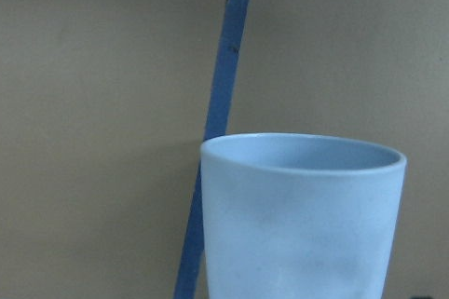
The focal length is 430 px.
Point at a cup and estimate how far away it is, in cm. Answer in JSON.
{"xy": [301, 206], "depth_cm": 14.9}
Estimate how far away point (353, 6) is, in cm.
21.2
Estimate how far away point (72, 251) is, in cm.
20.5
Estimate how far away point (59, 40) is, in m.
0.193
